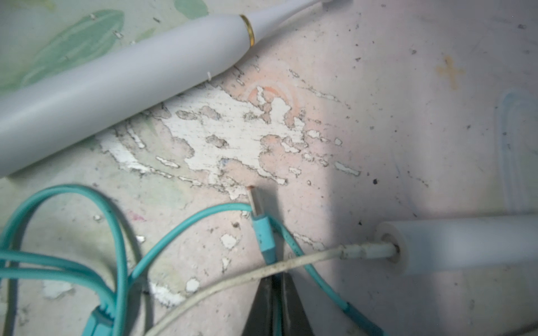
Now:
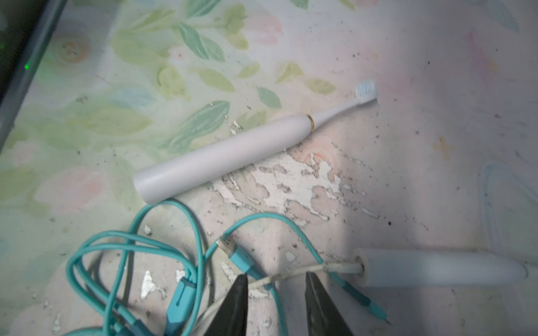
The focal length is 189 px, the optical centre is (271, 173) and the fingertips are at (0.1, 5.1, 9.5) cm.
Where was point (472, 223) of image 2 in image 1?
[487, 172]
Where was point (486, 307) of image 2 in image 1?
[502, 281]
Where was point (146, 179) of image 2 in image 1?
out of view
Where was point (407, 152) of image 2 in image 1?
[400, 81]
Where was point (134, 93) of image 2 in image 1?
out of view
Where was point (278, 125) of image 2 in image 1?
[190, 29]
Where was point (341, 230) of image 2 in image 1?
[305, 196]
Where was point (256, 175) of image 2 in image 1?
[172, 124]
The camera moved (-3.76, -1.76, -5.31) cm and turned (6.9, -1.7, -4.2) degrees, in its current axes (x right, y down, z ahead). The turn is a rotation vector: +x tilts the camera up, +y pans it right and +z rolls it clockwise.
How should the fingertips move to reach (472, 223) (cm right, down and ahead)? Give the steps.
Same point in image 1: (487, 172)
Lens distortion: small
Without the rotation = (487, 172) rotated by (-6.9, 1.7, 4.2) degrees = (502, 212)
Parallax in x = 502 − 472 = 30 px
Pixels from centre = 502 − 271 = 231 px
Depth = (focal length × move right − pixels from centre × move ahead) ÷ parallax = (189 × (-3.76) − 231 × (-5.31)) ÷ 30 = (-710.64 − (-1226.61)) ÷ 30 = 515.97 ÷ 30 = 17.2 cm
Right of the camera ≈ 18.4 cm
Down from the camera ≈ 4.2 cm
Offset = (right, down, depth) − fingertips = (18.4, 4.2, 17.2) − (0.1, 5.1, 9.5) = (18.3, -0.9, 7.7) cm
Is that point where the fingertips would close? no
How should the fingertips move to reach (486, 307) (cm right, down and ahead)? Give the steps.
Same point in image 1: (502, 281)
Lens distortion: small
Without the rotation = (502, 281) rotated by (-6.9, 1.7, 4.2) degrees = (528, 339)
Parallax in x = 528 − 486 = 42 px
Pixels from centre = 528 − 271 = 257 px
Depth = (focal length × move right − pixels from centre × move ahead) ÷ parallax = (189 × (-3.76) − 257 × (-5.31)) ÷ 42 = (-710.64 − (-1364.67)) ÷ 42 = 654.03 ÷ 42 = 15.6 cm
Right of the camera ≈ 17.9 cm
Down from the camera ≈ 10.4 cm
Offset = (right, down, depth) − fingertips = (17.9, 10.4, 15.6) − (0.1, 5.1, 9.5) = (17.8, 5.3, 6.1) cm
Is that point where the fingertips would close? no
